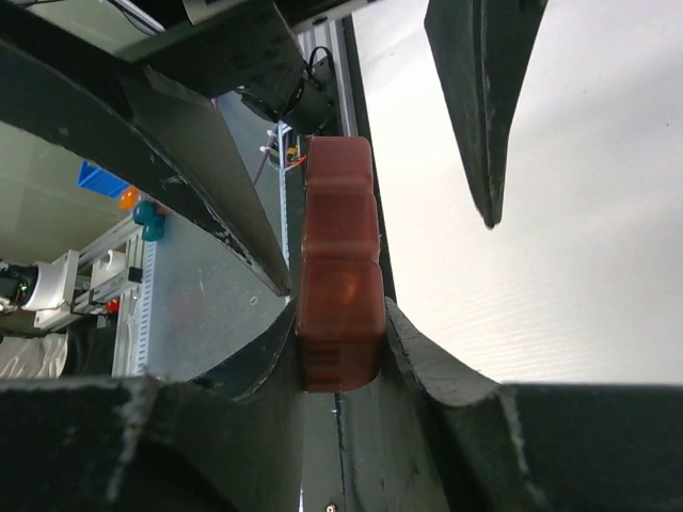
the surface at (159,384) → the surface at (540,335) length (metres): 0.36
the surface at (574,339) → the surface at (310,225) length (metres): 0.29
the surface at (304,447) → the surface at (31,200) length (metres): 1.73
